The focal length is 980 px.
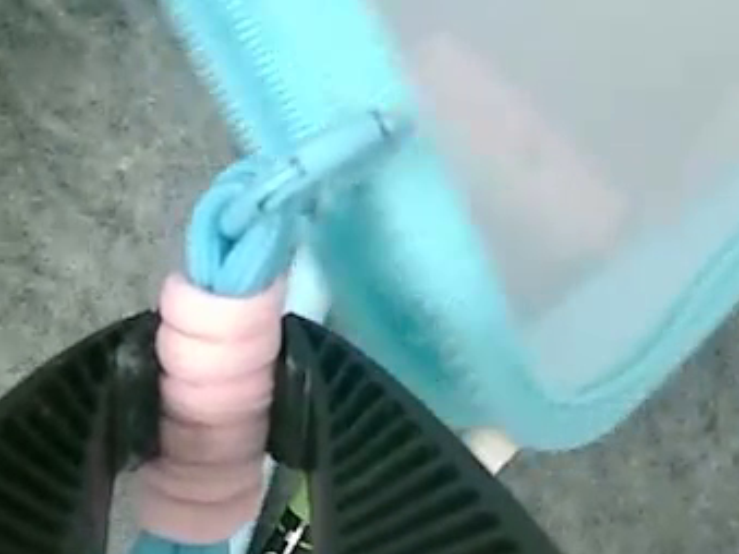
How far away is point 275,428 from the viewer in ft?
0.438

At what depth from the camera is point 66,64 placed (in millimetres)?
213

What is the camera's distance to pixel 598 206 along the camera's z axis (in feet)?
0.797

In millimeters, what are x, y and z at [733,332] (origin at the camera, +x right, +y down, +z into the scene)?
(90, 13, 256)

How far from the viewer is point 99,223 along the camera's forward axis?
8.66 inches

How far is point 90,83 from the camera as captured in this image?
0.703 ft

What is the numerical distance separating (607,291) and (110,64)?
0.423 ft

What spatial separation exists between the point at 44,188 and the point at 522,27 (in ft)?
0.384

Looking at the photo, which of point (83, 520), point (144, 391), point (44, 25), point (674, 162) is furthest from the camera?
point (674, 162)

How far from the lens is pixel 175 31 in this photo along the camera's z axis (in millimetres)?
216

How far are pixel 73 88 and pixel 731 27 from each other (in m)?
0.158

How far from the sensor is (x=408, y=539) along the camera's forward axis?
9.6 cm

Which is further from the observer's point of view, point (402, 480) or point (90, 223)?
point (90, 223)

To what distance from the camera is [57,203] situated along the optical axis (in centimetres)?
21.7

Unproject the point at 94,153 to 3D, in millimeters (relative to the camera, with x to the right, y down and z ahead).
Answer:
(-62, -28, 217)

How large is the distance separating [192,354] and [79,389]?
0.017 m

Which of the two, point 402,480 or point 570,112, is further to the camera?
point 570,112

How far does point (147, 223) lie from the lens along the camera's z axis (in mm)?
222

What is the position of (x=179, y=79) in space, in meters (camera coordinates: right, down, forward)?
(-0.043, -0.045, 0.218)

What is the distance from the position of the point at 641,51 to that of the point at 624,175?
0.030 m

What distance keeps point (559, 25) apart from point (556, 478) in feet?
0.362

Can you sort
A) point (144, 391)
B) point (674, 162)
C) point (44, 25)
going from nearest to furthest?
point (144, 391) < point (44, 25) < point (674, 162)
